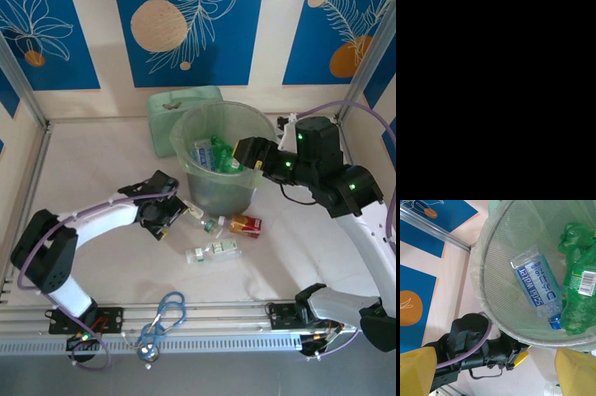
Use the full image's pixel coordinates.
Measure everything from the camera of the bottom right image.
gap between jaw tips and the green bottle at column 588, row 291? In meters, please. Roughly is fine. Number only. 0.18
In a straight line, how far is the open bin at column 486, row 261 from the fingertips? In meters, please. Roughly is fine. Number only. 0.22
